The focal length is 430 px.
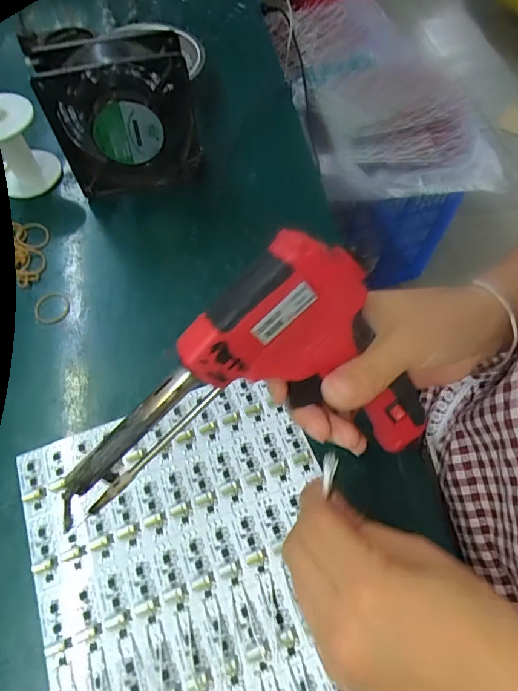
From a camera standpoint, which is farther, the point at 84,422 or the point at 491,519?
the point at 84,422

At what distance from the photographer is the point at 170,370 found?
344 mm

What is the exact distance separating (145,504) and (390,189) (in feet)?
2.49

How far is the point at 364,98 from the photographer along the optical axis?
1.19 metres

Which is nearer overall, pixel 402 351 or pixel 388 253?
pixel 402 351

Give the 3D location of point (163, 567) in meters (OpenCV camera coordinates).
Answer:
(-0.061, 0.143, 0.277)

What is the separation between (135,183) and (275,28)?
0.82 m

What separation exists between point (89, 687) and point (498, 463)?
272 mm

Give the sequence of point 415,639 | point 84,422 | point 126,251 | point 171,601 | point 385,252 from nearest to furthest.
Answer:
1. point 415,639
2. point 171,601
3. point 84,422
4. point 126,251
5. point 385,252

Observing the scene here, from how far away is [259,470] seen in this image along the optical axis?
0.30 metres

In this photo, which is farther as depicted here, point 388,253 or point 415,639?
point 388,253

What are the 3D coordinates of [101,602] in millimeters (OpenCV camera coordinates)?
(-98, 160, 267)

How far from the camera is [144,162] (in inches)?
15.94

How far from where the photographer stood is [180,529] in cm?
28.8

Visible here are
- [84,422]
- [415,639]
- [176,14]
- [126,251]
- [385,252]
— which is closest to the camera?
[415,639]

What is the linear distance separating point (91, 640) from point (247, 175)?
40.7cm

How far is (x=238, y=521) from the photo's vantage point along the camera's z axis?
0.949 ft

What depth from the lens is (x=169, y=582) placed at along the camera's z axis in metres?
0.27

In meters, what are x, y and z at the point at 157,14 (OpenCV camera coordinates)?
(-0.138, -0.449, 0.583)

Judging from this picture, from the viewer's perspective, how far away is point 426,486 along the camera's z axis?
1.175ft

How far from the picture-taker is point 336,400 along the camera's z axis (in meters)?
0.21

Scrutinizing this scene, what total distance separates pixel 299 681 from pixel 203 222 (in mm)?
396

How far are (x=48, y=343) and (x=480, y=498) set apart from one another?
1.113 ft
